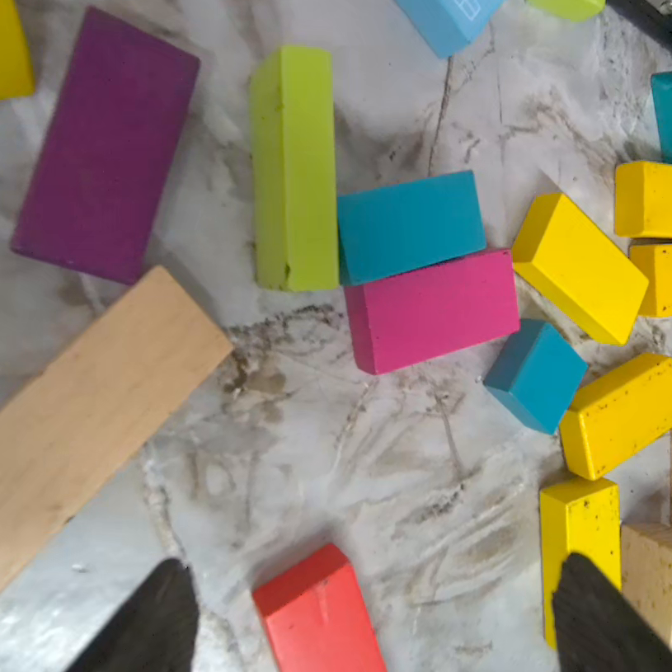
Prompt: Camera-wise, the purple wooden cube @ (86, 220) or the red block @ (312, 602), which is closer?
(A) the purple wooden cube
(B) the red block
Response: (A) the purple wooden cube

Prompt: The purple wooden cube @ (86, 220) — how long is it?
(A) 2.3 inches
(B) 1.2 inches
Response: (A) 2.3 inches

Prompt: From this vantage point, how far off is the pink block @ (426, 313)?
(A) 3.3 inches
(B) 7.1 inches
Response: (B) 7.1 inches

